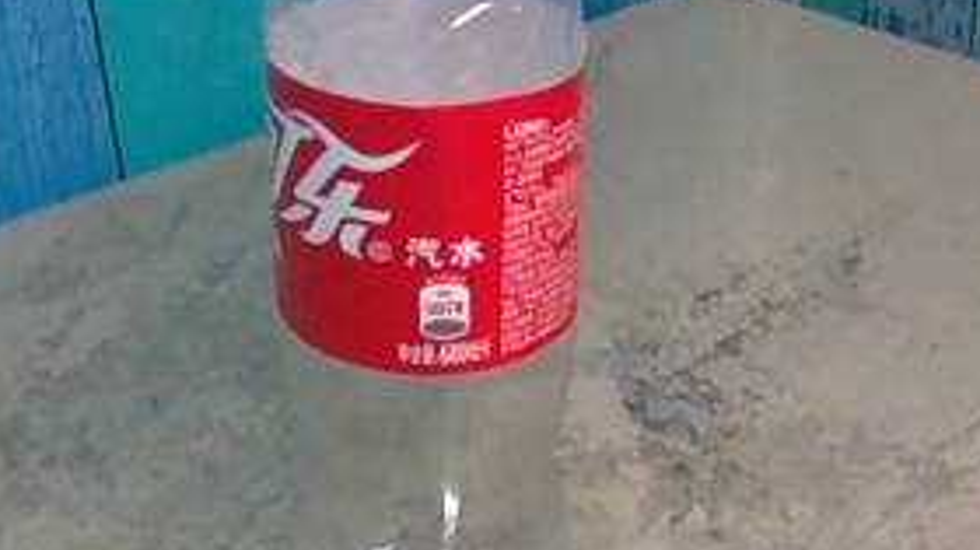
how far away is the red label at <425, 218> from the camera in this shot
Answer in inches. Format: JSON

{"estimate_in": 11.1}

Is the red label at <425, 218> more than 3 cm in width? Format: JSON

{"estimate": true}

